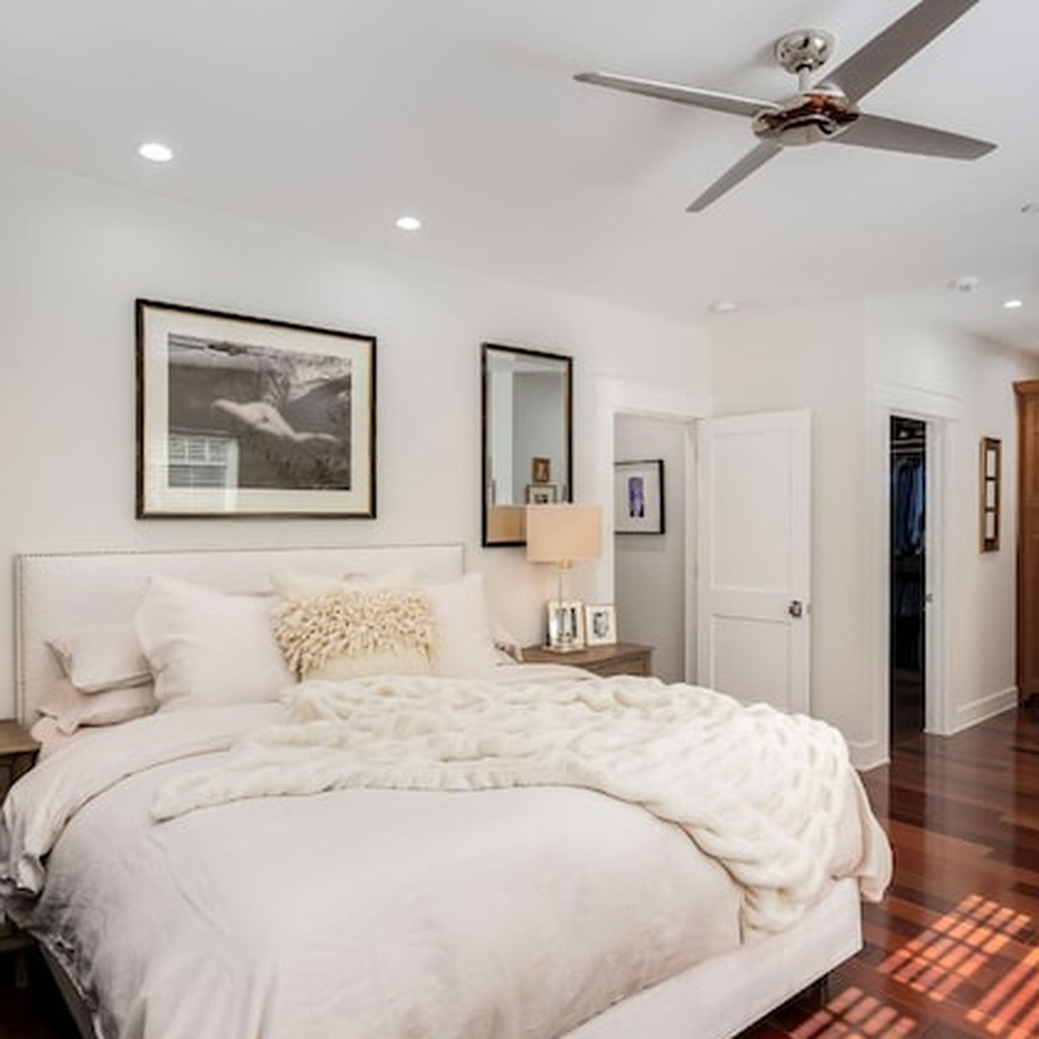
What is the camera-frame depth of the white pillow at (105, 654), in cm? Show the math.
Edges: (58, 664), (142, 650)
True span across the line of sight: about 28.1 cm
Apparent span = sqrt((142 - 58)^2 + (664 - 650)^2) = 85 px
Focal length: about 850 px
Depth = focal length * true span / apparent span = 850 * 28.1 / 85 = 281.0 cm
